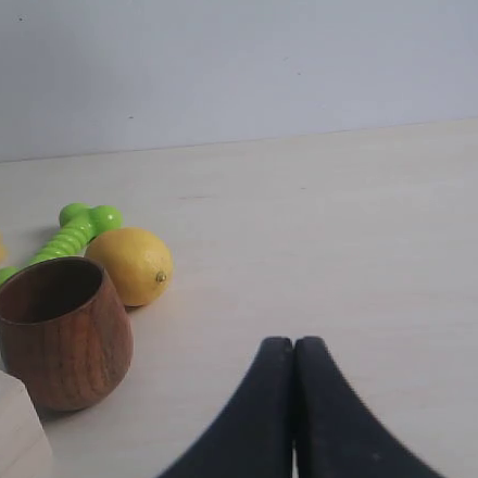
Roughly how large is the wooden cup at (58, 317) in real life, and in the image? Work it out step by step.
Physical size ~ 9.2 cm
Edges: (42, 263), (87, 407)
Apparent size = sqrt((87 - 42)**2 + (407 - 263)**2) = 151 px
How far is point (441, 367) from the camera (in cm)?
34.4
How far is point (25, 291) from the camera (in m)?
0.330
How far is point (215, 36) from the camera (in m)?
0.611
